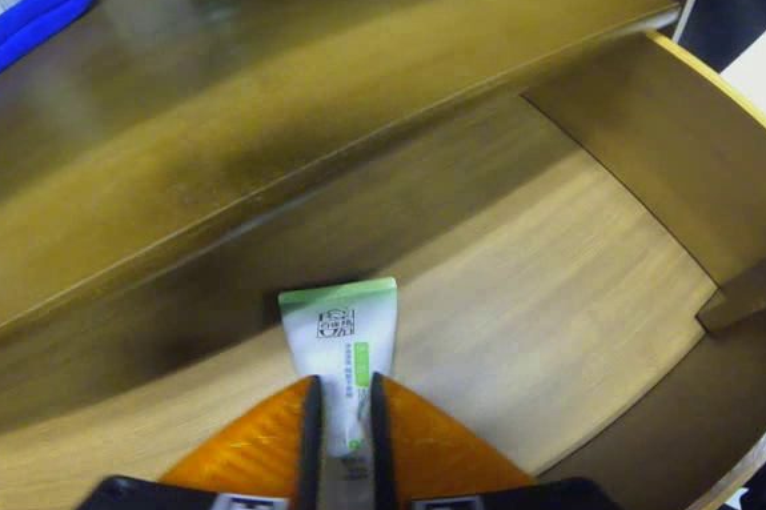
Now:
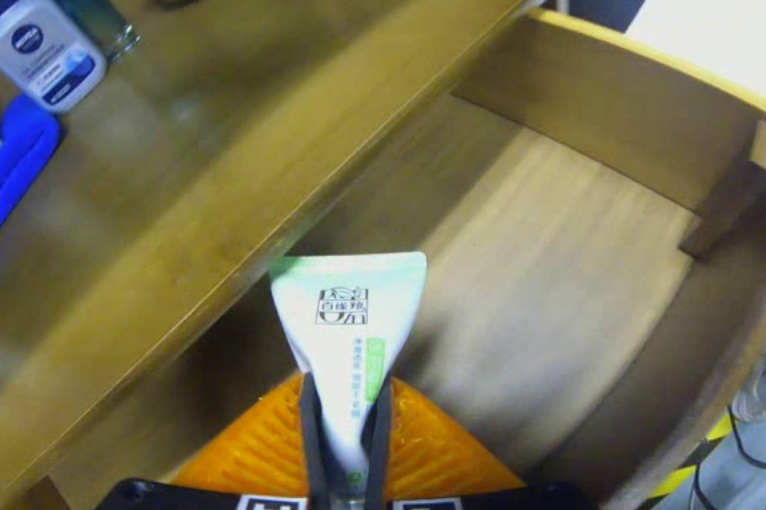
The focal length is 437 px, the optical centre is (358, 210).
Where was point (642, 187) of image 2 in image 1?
[680, 246]
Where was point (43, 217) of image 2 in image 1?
[34, 82]
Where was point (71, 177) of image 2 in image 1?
[81, 48]
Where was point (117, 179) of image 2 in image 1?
[133, 61]
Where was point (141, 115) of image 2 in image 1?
[178, 5]
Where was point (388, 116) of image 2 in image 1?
[488, 73]
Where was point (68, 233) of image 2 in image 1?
[54, 104]
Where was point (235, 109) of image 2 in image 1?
[302, 21]
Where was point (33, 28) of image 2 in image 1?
out of view
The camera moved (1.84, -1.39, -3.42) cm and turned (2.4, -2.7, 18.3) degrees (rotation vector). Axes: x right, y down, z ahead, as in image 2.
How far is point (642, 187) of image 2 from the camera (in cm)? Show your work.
In image 1: (680, 246)
Lens distortion: too large to triangulate
Depth ~ 22.6 cm
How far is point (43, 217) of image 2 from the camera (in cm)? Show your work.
In image 1: (34, 82)
Lens distortion: too large to triangulate
Depth ~ 19.7 cm
